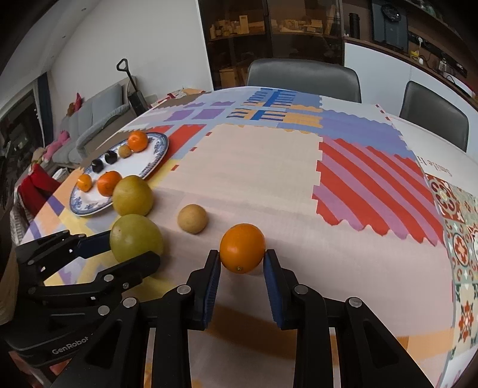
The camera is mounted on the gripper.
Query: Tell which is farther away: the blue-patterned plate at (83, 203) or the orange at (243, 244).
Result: blue-patterned plate
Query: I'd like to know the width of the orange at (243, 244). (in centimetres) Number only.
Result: 2.8
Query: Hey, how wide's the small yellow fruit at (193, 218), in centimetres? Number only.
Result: 2.7
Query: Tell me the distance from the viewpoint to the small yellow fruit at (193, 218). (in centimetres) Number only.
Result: 15.5
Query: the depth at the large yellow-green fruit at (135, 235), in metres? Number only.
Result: 0.119
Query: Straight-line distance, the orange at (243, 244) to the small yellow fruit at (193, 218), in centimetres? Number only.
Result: 6.4
